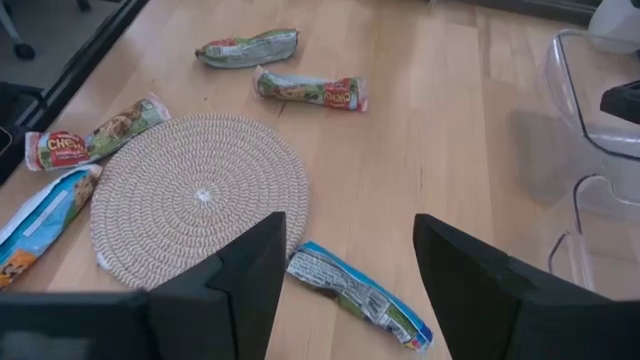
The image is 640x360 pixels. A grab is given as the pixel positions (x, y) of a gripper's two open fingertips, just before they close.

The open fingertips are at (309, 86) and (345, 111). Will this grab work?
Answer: No

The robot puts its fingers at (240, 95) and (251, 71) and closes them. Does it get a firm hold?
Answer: No

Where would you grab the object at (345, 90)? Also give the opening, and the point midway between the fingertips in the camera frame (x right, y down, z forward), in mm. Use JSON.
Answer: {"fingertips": [[322, 119], [328, 79]], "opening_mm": 63, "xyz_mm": [7, -94, 379]}

